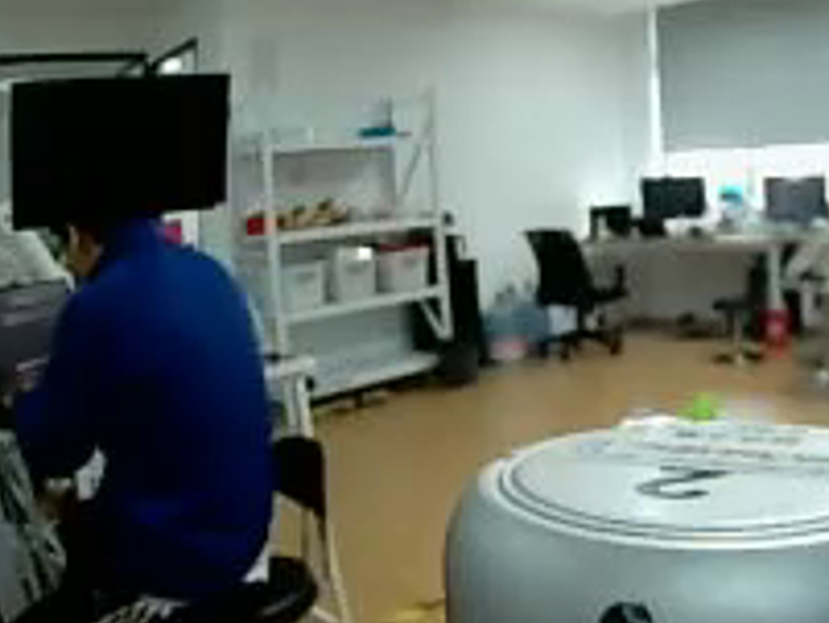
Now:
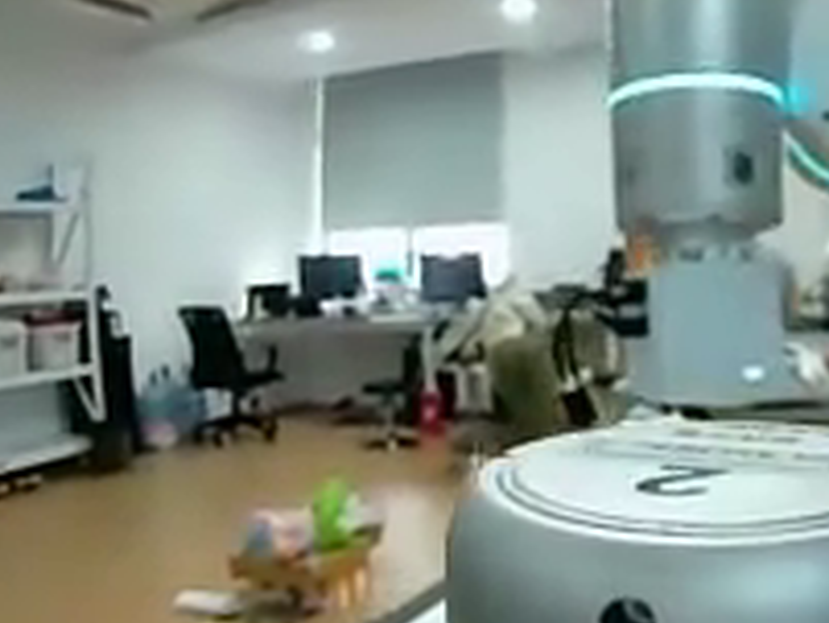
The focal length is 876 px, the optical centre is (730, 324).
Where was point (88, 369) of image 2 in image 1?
[436, 290]
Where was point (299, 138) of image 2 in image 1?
[635, 66]
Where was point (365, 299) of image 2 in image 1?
[709, 218]
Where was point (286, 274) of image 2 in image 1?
[628, 195]
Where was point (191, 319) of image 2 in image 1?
[538, 241]
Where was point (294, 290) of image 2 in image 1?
[637, 211]
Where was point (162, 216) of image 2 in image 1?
[501, 144]
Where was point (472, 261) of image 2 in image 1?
[816, 183]
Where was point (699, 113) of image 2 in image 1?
out of view
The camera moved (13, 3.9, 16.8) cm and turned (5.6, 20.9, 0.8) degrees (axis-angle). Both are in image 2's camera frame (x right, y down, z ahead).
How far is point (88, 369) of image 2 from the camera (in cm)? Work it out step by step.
Match in image 1: (436, 290)
Lens distortion: too large to triangulate
Depth by eye ≈ 385.1 cm
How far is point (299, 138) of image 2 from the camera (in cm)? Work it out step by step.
Match in image 1: (635, 66)
Lens distortion: too large to triangulate
Depth by eye ≈ 545.8 cm
